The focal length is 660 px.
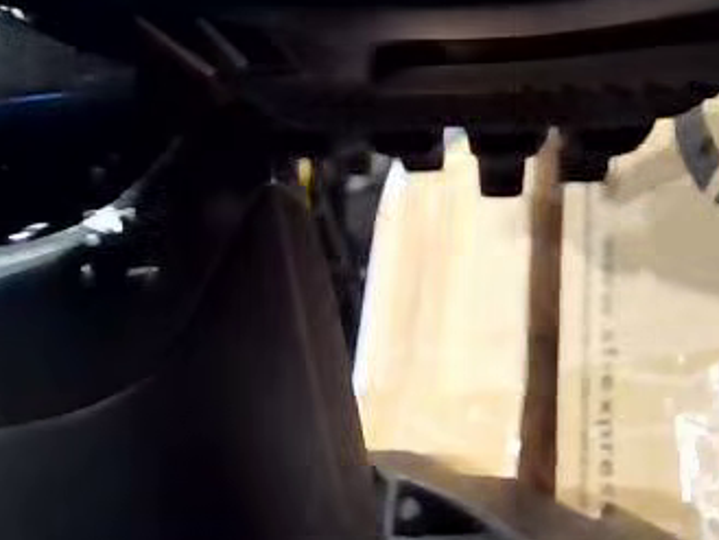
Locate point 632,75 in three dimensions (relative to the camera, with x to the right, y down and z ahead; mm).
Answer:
(28, -20, 66)

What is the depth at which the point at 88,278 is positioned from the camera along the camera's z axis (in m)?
0.06

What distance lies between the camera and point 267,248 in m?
0.07

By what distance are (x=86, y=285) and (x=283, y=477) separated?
0.03 meters

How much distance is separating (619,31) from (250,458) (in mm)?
56

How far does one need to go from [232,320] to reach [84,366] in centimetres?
1.4

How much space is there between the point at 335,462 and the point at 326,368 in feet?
0.04

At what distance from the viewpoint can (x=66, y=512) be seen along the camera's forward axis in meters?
0.06

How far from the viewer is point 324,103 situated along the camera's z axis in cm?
7.0

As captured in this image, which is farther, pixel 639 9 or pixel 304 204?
pixel 304 204

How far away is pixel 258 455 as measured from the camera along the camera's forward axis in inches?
2.79

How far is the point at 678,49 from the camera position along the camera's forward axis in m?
0.06

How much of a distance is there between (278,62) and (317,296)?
30 millimetres

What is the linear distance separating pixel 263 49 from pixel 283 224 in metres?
0.02

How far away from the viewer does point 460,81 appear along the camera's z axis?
66 millimetres

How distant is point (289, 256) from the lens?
2.97 inches

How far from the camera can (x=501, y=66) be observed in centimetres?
6.4

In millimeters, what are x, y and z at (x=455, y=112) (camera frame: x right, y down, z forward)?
(11, -17, 72)

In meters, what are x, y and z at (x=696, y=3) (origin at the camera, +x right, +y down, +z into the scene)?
(0.030, -0.024, 0.056)
